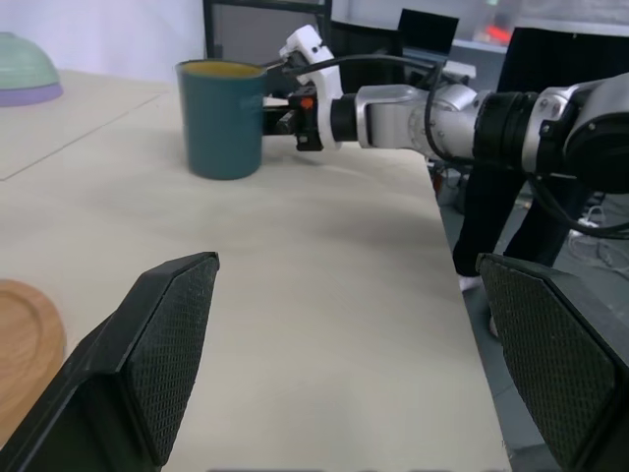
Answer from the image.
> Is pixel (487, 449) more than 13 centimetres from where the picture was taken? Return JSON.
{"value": true}
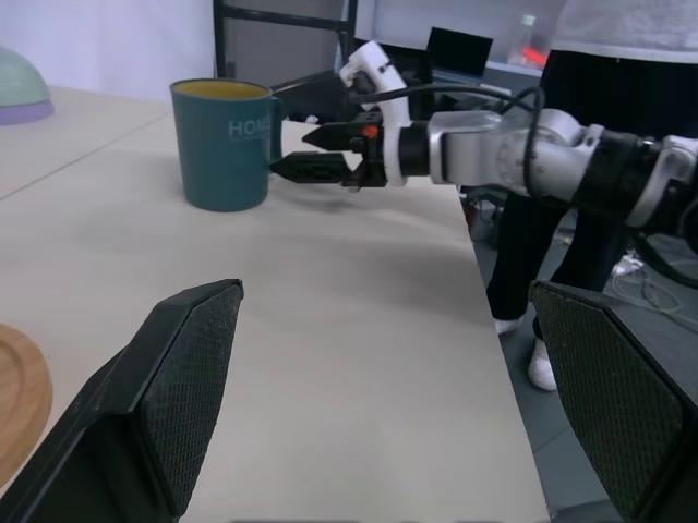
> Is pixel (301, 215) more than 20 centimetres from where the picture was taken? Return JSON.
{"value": true}
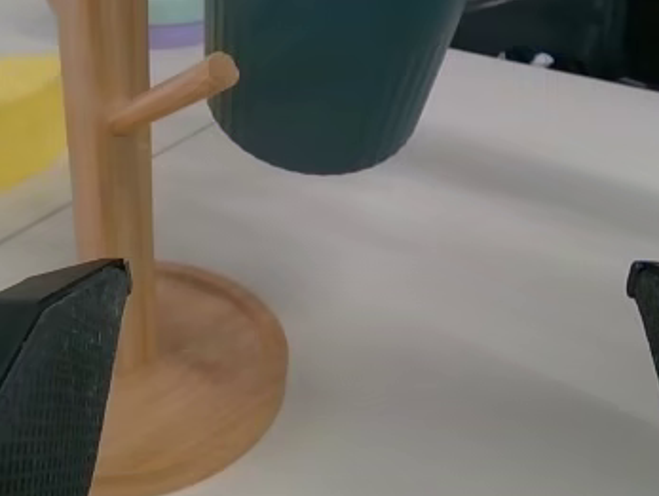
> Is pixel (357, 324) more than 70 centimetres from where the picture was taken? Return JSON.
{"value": false}
